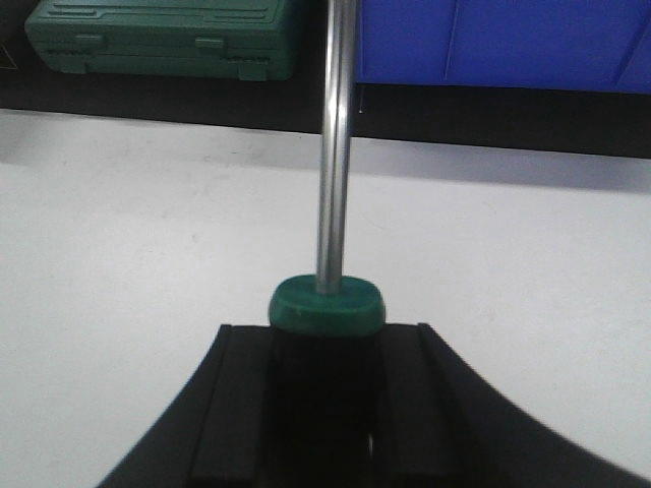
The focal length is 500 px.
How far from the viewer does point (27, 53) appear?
0.706 m

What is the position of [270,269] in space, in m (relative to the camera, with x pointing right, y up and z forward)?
(-0.055, -0.045, 0.537)

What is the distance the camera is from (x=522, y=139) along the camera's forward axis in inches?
23.83

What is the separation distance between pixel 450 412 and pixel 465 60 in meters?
0.570

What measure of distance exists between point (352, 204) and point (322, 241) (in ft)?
1.524

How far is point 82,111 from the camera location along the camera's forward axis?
69.9 cm

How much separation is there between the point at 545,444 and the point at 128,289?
0.521 meters

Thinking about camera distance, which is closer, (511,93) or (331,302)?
(331,302)

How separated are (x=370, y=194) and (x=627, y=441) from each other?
0.335 metres

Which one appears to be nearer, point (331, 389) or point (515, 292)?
point (331, 389)

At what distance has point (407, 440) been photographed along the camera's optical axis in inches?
2.99

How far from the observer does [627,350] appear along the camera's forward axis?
46.1 centimetres

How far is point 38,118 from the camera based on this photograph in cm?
70.6

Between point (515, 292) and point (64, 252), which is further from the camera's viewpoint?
point (64, 252)

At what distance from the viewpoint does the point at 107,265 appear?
0.554 m

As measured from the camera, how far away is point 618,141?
585mm

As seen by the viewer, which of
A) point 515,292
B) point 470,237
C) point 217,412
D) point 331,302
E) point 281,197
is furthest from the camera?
point 281,197

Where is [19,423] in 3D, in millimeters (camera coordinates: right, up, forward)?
(-270, -176, 459)

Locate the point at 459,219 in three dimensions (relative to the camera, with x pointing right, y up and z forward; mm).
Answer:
(152, 9, 558)

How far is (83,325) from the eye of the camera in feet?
1.683

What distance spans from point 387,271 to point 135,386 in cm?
26.5

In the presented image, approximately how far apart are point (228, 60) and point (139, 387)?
39.6 centimetres

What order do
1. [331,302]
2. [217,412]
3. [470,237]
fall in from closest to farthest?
[217,412], [331,302], [470,237]
